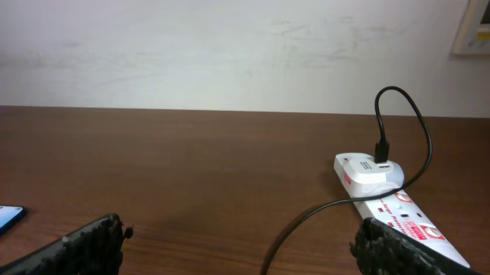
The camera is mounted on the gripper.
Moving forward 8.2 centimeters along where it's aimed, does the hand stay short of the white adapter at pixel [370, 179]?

Yes

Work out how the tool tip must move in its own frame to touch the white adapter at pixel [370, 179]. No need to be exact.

Right: 16 centimeters, down: 10 centimeters, forward: 19 centimeters

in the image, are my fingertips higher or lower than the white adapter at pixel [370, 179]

Lower

